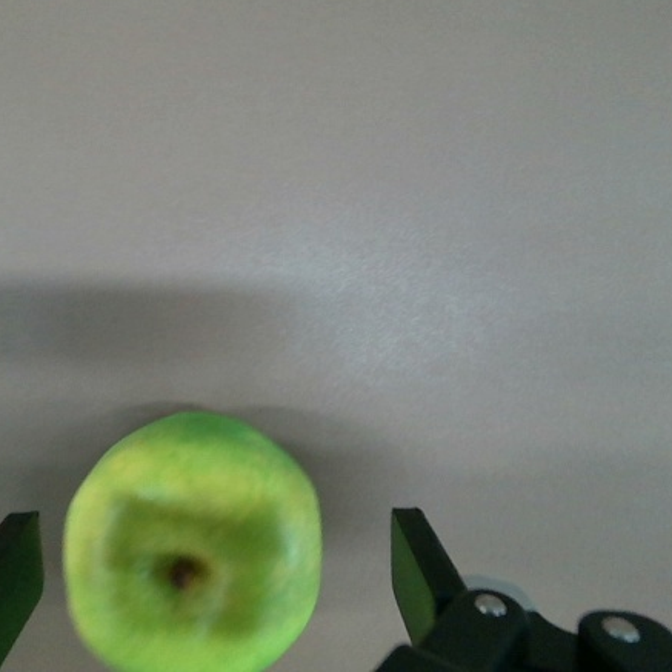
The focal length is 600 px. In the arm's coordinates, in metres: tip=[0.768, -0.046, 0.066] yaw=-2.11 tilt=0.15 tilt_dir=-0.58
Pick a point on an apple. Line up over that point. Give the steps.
Apple: pixel (194, 549)
Spot straight below the gripper: (217, 519)
Offset right in the picture ~ -0.007 m
Offset up in the picture ~ -0.009 m
Picture right, in the arm's axes = (cos(yaw), sin(yaw)) = (cos(-2.11), sin(-2.11)) = (-0.513, -0.858)
Picture up, in the arm's axes = (-sin(yaw), cos(yaw)) = (0.858, -0.513)
Move = offset right * picture right + offset up * picture up = -0.007 * (-0.513, -0.858) + (-0.009) * (0.858, -0.513) = (-0.004, 0.011) m
Target = tip + move = (0.768, -0.046) + (-0.004, 0.011) = (0.764, -0.035) m
Distance to move = sqrt((-0.004)**2 + 0.011**2) = 0.012 m
Already lined up (within 0.02 m)? 0.012 < 0.02, so yes
